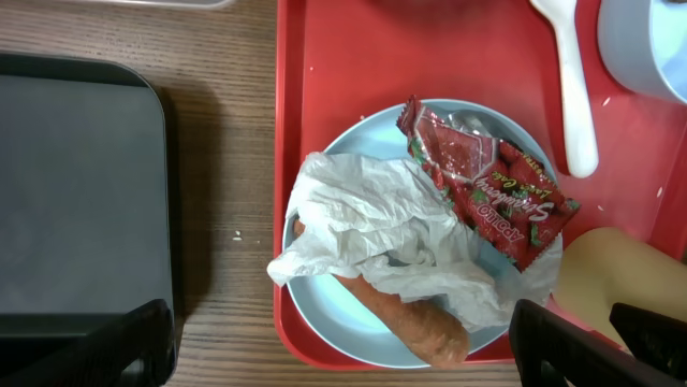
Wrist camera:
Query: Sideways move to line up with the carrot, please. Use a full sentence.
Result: The left/right gap between the gripper fingers and the carrot measures 2.1 inches right.
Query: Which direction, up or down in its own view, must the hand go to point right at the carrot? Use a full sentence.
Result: Going by the hand-eye camera, the hand must shift toward the carrot down.
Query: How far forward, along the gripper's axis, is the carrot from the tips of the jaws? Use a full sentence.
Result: In the gripper's forward direction, the gap from the tips to the carrot measures 3.6 inches.
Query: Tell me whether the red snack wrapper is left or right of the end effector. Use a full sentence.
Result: With respect to the fingers, the red snack wrapper is located on the right.
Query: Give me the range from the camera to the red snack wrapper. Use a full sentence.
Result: In this image, the depth of the red snack wrapper is roughly 8.7 inches.
